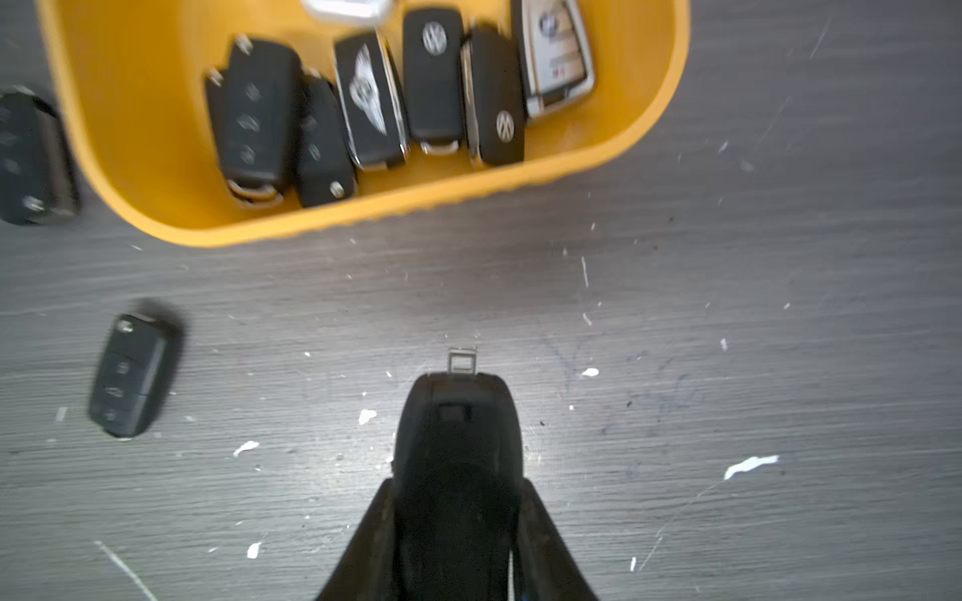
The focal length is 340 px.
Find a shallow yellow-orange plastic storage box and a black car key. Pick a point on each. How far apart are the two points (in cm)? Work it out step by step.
Shallow yellow-orange plastic storage box: pixel (132, 53), depth: about 15.5 cm
Black car key: pixel (432, 26), depth: about 17.2 cm
Offset in the image plane: about 13.9 cm
Depth offset = 17.2 - 15.5 = 1.7 cm
Distance = sqrt(offset in the image plane^2 + depth offset^2) = sqrt(13.9^2 + 1.7^2) = 14.0 cm
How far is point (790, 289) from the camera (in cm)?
19.8
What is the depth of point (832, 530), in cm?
20.5
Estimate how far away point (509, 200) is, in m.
0.197
